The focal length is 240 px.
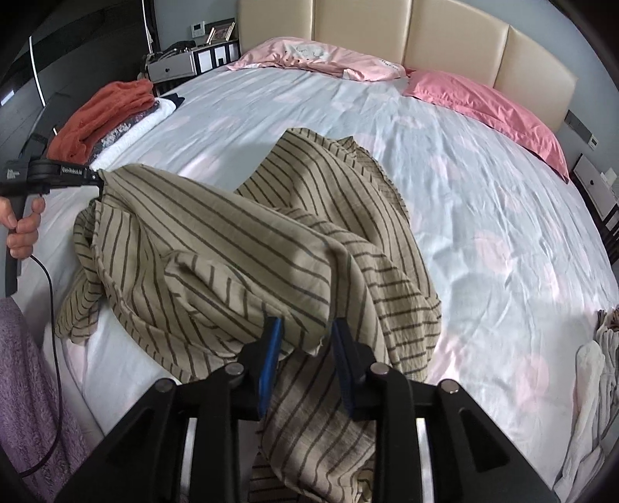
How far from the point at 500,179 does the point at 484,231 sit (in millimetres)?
196

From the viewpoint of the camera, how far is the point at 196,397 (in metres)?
0.07

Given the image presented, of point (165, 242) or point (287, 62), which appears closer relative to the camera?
point (165, 242)

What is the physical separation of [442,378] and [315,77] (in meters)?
0.87

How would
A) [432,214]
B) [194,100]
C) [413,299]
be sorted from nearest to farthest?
[413,299], [432,214], [194,100]

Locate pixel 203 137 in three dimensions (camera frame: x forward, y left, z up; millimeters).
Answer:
(387, 203, 245)

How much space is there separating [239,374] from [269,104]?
588 mm

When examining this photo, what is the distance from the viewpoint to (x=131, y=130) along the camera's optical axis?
413 millimetres

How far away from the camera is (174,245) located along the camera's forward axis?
0.527 feet

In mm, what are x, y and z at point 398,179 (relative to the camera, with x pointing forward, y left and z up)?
(301, -128, 117)

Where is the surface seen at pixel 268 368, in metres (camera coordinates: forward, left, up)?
(0.080, 0.014, -0.038)

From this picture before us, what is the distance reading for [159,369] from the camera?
0.540 ft

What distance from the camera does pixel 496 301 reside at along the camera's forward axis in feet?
0.64

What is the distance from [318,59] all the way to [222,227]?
2.980ft

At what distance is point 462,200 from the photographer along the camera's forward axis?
282mm

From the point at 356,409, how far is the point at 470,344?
6.85 inches

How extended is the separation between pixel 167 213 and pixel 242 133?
0.962 feet

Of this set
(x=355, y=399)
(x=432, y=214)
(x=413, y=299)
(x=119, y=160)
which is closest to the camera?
(x=355, y=399)

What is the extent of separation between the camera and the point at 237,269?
0.15 meters

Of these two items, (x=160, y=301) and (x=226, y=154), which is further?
(x=226, y=154)

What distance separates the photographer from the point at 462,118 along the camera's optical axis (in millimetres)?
484

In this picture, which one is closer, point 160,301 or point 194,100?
point 160,301

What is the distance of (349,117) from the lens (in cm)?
42.1
